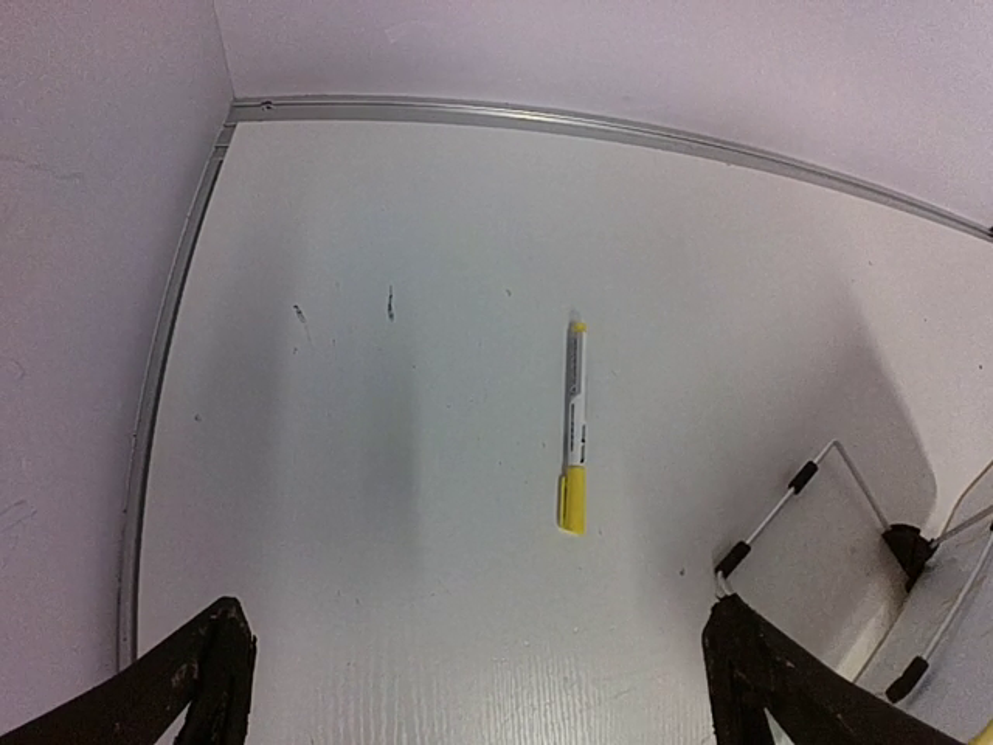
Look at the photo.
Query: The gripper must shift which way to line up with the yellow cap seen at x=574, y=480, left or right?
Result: right
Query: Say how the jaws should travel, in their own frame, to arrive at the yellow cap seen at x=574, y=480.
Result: right 55 mm, then down 113 mm, then forward 191 mm
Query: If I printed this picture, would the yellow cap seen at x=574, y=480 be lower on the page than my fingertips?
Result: no
